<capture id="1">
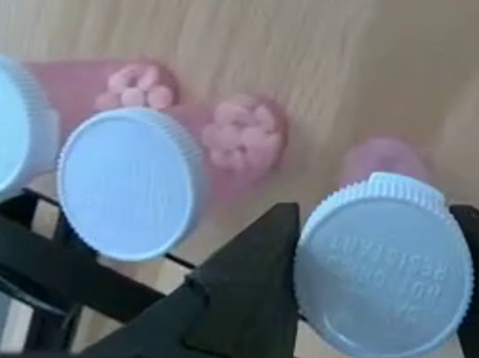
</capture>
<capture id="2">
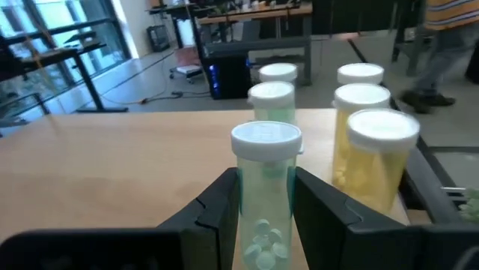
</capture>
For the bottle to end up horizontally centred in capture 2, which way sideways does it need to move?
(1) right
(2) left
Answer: (2) left
